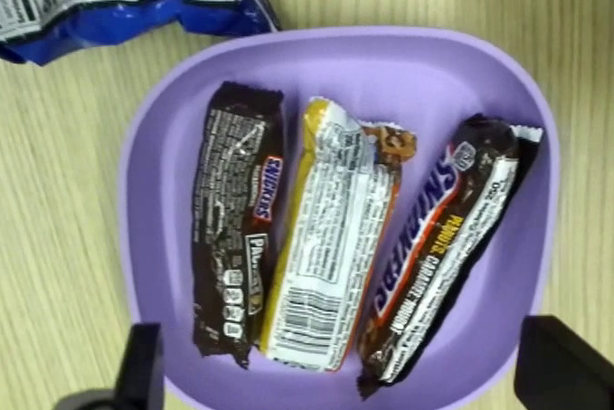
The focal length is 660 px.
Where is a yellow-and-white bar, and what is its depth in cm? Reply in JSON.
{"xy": [333, 243], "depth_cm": 28.5}
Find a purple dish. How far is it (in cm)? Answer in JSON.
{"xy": [284, 395], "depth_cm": 33.6}
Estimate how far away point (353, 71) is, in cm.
28.3
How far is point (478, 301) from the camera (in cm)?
32.4
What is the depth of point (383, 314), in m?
0.301
